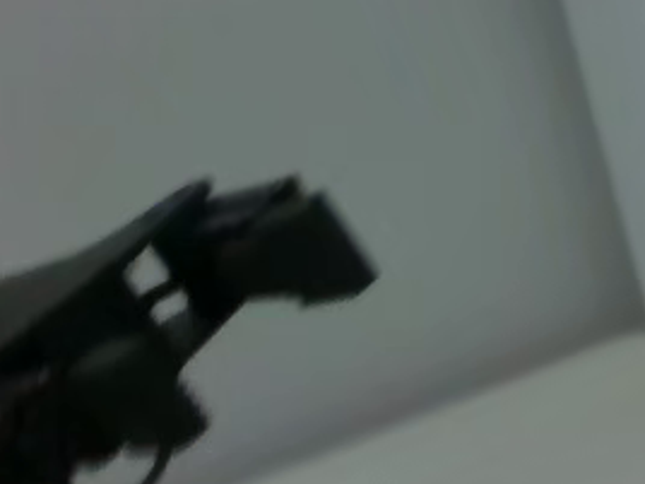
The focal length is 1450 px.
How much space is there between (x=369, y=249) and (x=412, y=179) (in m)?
0.047

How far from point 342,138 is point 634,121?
0.159m

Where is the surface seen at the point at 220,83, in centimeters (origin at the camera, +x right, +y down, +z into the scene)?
(-5.4, -8.5, 77.6)

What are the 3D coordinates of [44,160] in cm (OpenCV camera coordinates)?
(-14.3, -4.2, 75.5)

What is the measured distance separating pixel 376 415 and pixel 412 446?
42mm

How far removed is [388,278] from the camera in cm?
82.8

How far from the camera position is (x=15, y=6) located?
736 millimetres

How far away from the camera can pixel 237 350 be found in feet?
2.655

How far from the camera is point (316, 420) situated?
0.833 meters

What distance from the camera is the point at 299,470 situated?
82.0 centimetres

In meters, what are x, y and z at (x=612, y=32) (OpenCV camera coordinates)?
(0.155, -0.112, 0.777)

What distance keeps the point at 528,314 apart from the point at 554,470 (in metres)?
0.144

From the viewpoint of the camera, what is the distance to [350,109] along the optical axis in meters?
0.801

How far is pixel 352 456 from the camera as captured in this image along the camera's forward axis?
0.819 meters

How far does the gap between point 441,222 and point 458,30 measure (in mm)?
109

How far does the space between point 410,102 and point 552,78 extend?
88 millimetres

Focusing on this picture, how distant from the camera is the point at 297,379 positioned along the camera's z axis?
824 millimetres

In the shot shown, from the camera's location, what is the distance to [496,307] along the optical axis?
853 mm
